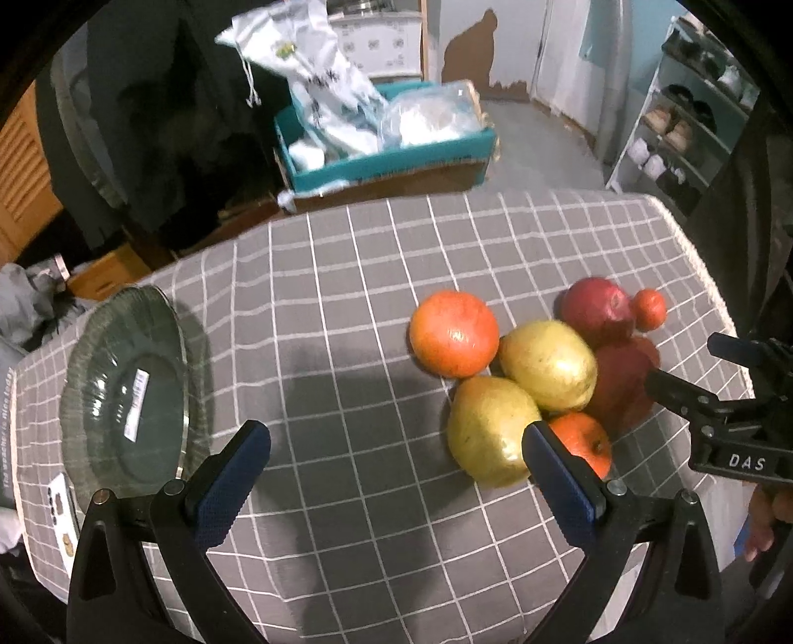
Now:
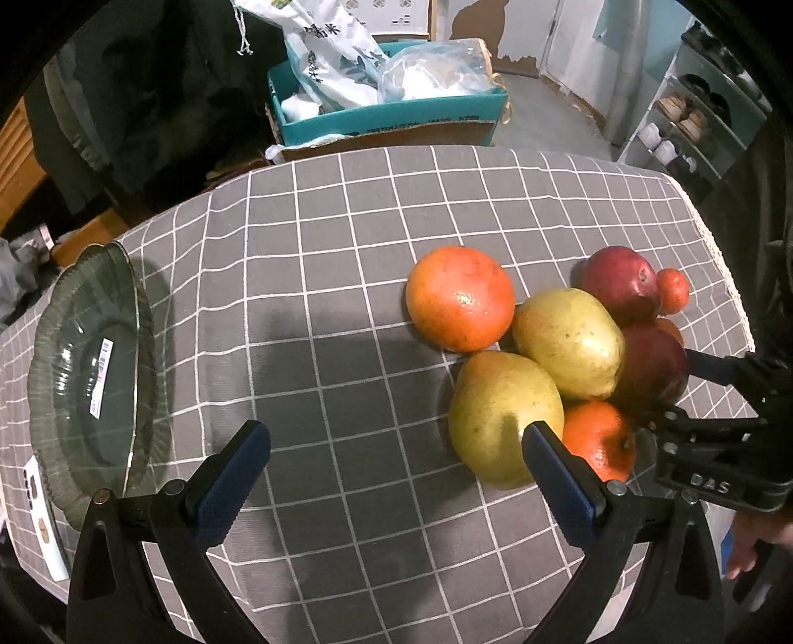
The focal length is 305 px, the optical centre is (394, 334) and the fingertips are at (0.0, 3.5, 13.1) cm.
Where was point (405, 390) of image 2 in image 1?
[411, 411]
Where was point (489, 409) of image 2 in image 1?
[476, 421]
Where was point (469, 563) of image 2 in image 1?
[470, 555]
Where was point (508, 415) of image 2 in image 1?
[492, 426]
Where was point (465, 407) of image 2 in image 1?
[459, 421]
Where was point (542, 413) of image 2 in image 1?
[520, 423]
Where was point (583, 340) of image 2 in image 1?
[555, 363]
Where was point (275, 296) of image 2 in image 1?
[301, 336]
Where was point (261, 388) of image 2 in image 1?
[292, 412]
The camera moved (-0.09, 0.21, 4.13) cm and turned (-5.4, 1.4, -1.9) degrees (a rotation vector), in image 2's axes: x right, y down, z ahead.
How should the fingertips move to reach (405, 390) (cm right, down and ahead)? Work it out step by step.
Match in image 1: (411, 411)
Lens distortion: small
Corrected for the turn = (411, 411) rotated by (5.4, -1.4, 1.9) degrees = (401, 381)
Disparity in y = 381 - 390 = -9 px, too small to triangulate
Estimated depth ≈ 18.5 cm
Right of the camera = (x - centre x) × depth / focal length = (405 - 394) × 18.5 / 305 = 0.7 cm
Down from the camera = (y - centre y) × depth / focal length = (390 - 334) × 18.5 / 305 = 3.4 cm
Offset = (right, down, depth) - fingertips = (0.7, 3.4, 18.5) - (0.0, 3.5, 13.1) = (0.7, -0.1, 5.4) cm
Between the fingers? no
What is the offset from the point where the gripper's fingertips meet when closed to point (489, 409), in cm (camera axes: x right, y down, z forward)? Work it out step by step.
Match in image 1: (476, 421)
Lens distortion: small
Corrected for the turn = (476, 421) rotated by (5.4, -1.4, 1.9) degrees = (464, 393)
Disparity in x = 464 - 489 = -25 px
Pixels from centre = 464 - 394 = 70 px
Depth = (focal length × move right - pixels from centre × move ahead) / disparity = (305 × (-0.09) - 70 × 4.13) / (-25) = (-27.45 - 289.1) / (-25) = -316.55 / (-25) = 12.7 cm
Right of the camera ≈ 4.2 cm
Down from the camera ≈ 3.3 cm
Offset = (right, down, depth) - fingertips = (4.2, 3.3, 12.7) - (0.0, 3.5, 13.1) = (4.2, -0.2, -0.4) cm
Between the fingers? maybe
